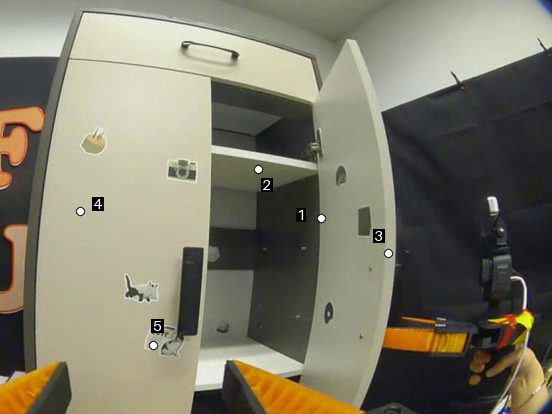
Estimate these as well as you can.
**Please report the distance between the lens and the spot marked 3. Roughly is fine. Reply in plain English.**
41 cm, roughly.

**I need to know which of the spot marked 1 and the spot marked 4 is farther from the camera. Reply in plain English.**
The farther one is the spot marked 1.

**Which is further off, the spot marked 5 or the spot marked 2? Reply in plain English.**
The spot marked 2, I'd say.

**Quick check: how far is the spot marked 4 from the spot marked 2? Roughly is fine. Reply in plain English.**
About 36 cm apart.

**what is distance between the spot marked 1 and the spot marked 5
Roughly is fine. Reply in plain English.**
The distance is about 39 cm.

